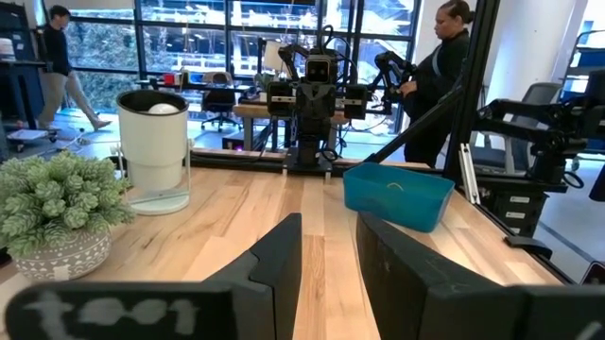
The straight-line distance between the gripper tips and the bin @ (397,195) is 17.5 in.
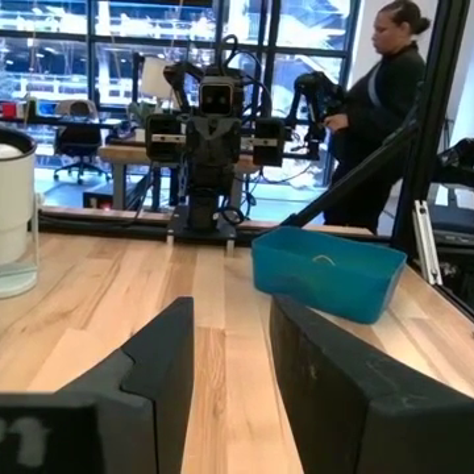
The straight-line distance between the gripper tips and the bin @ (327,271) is 17.5 in.
